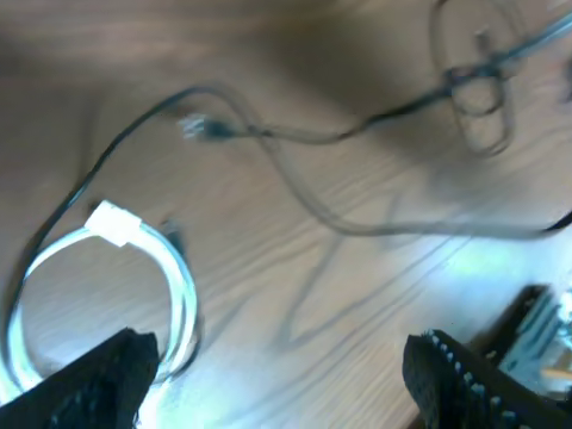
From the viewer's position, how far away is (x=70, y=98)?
0.772ft

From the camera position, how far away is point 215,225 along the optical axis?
0.278 m

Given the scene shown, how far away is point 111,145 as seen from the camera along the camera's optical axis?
0.245 metres

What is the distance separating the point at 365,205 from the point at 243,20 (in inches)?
7.49

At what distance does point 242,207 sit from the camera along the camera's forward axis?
29.1cm

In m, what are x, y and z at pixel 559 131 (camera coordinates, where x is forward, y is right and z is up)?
(0.618, 0.438, 0.133)

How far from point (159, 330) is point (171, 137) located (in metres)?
0.130

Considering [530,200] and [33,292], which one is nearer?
[33,292]

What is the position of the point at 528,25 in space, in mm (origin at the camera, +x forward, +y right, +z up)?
(601, 378, 295)

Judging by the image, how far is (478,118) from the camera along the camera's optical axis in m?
0.489

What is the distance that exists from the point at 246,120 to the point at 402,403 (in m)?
0.290

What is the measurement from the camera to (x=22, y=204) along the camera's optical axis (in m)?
0.215

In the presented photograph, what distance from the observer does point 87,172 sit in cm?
23.6

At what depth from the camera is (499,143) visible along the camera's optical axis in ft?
1.671

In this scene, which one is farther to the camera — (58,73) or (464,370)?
(58,73)

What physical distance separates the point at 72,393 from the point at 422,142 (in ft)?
1.364

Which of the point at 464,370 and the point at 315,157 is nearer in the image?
the point at 464,370

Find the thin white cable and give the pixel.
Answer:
(114,223)
